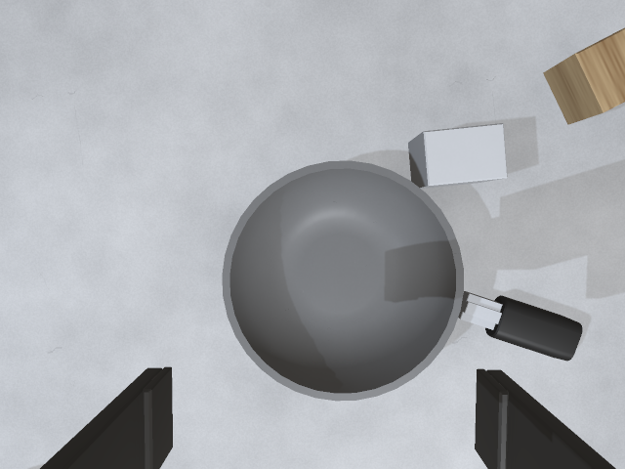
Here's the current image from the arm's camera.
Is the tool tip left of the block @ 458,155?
yes
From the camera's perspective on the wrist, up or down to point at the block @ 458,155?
up
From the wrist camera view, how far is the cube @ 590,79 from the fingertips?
about 15.5 cm
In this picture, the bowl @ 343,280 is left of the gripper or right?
right
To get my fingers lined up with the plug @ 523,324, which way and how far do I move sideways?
right: 8.5 cm
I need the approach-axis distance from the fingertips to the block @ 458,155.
about 5.8 cm
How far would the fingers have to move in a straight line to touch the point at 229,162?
about 11.9 cm
